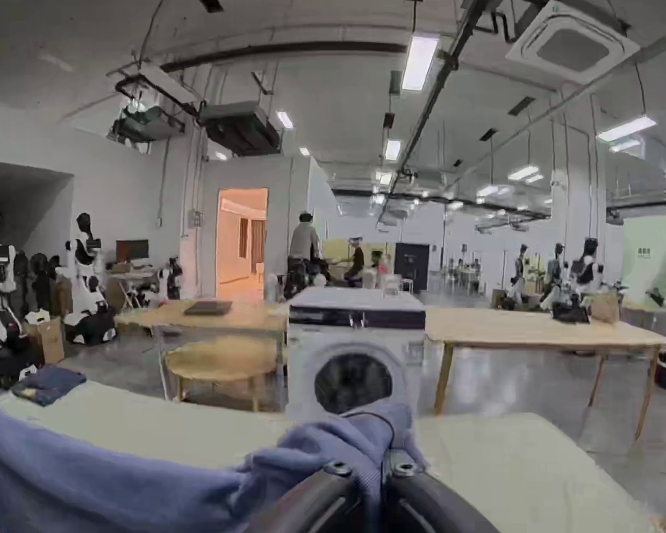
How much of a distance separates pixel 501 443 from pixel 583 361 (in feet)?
11.19

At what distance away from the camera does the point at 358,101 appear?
7.51 metres

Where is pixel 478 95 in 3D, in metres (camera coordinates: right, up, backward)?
(3.332, 4.340, -6.261)

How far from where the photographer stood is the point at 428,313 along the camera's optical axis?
66.81 inches

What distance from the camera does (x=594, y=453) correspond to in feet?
3.68

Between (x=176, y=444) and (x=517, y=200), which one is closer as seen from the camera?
(x=176, y=444)

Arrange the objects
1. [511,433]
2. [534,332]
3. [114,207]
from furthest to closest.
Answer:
[114,207]
[534,332]
[511,433]

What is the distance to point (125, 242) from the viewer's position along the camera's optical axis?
15.151ft

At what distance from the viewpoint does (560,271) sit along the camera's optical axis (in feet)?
13.53

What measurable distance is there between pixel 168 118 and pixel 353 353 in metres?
5.72

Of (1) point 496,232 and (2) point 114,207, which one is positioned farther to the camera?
(1) point 496,232

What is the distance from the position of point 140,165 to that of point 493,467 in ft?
22.20

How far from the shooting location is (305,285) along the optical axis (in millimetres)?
2707

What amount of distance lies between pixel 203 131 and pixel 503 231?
7.58 m

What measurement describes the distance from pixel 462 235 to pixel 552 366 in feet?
16.76

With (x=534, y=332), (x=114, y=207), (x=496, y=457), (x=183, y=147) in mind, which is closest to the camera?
(x=496, y=457)

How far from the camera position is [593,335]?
3.982 feet

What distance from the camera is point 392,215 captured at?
7816 mm

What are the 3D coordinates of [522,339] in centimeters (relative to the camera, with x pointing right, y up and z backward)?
(84.5, -30.6, -116.2)

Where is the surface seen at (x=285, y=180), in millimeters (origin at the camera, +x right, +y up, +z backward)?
(-1003, 1807, -6275)

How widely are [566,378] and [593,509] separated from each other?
2749mm

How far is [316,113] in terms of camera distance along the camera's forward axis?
26.973ft

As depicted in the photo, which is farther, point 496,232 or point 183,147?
point 496,232
